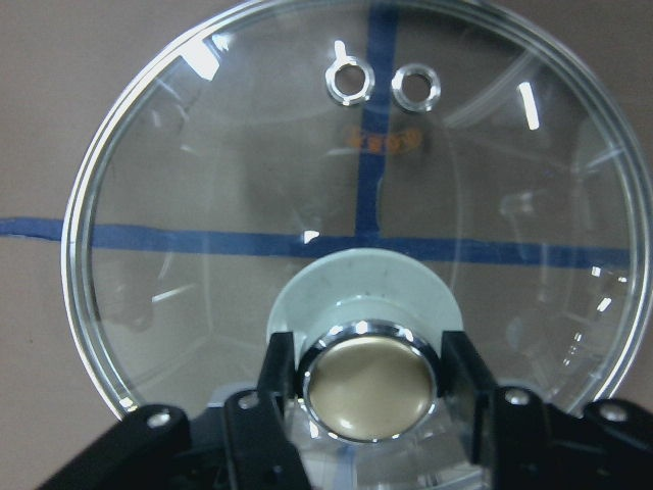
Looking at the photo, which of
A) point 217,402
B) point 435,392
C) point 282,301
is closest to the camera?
point 217,402

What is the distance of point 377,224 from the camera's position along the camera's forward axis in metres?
0.19

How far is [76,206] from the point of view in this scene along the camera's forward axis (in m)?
0.19

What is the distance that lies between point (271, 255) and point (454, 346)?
8.7cm

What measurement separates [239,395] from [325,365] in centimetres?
3.2

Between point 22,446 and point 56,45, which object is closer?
point 56,45

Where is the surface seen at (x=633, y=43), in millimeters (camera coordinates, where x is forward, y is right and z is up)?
(168, 106, 71)

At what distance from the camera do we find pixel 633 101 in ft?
0.58

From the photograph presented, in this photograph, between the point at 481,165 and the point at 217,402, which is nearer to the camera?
the point at 217,402

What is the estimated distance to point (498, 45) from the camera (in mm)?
168

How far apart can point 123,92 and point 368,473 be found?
20.3cm

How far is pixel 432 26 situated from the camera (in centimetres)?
16.6

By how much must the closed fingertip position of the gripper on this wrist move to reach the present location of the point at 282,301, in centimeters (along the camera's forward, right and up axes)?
(0.1, -2.9, 1.9)

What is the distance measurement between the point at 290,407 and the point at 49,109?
0.456 feet

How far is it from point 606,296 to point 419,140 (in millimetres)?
107

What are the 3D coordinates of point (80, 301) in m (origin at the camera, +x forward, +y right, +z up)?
(0.203, -0.109, -0.025)

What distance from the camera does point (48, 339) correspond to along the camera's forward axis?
211 mm

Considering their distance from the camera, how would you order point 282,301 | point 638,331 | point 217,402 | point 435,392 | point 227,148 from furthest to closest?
point 638,331 → point 227,148 → point 282,301 → point 435,392 → point 217,402

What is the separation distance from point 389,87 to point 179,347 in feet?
0.46

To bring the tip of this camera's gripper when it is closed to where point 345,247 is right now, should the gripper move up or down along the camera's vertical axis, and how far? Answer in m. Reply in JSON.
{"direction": "up", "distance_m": 0.037}

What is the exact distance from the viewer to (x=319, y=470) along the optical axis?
0.770ft

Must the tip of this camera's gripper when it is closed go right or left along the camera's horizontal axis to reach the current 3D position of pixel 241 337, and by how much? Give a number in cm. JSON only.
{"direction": "left", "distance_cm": 5.3}

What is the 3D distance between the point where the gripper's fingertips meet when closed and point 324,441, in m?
0.09

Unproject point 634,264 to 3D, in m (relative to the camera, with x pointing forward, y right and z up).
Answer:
(0.198, 0.125, -0.009)

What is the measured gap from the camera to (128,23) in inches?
6.52

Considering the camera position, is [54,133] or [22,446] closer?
[54,133]

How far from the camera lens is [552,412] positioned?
106 mm
